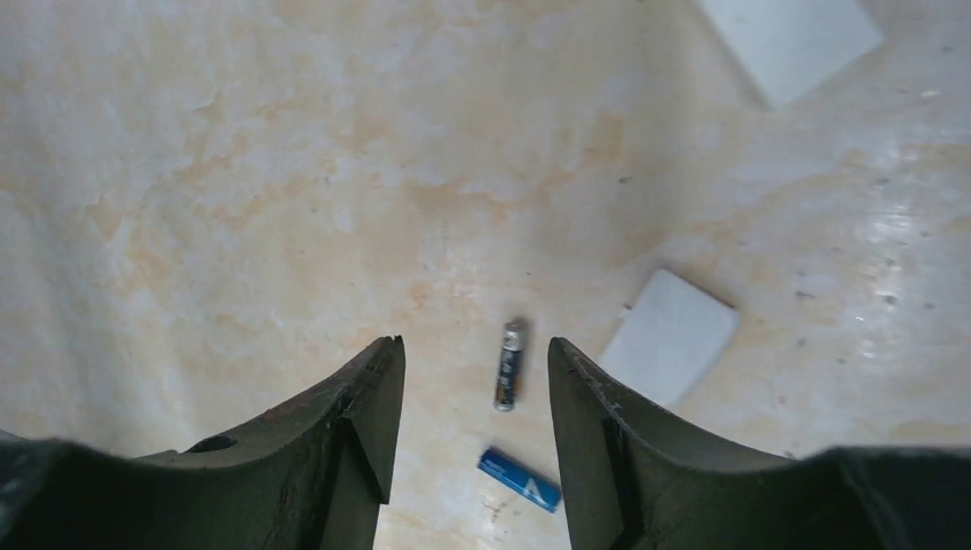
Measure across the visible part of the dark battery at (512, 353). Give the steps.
Physical span ≈ 4.4 cm
Opposite edges: (504, 411), (517, 319)
Apparent span = √((517 - 504)² + (411 - 319)²) = 93 px
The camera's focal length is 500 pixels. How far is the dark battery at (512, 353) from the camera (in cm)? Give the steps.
Depth = focal length · physical span / apparent span = 500 · 4.4 / 93 = 23.7 cm
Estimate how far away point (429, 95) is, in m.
0.211
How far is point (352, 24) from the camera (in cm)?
21.7
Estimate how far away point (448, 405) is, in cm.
25.4
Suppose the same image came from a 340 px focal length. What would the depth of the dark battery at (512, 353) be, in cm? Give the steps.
Depth = focal length · physical span / apparent span = 340 · 4.4 / 93 = 16.1 cm
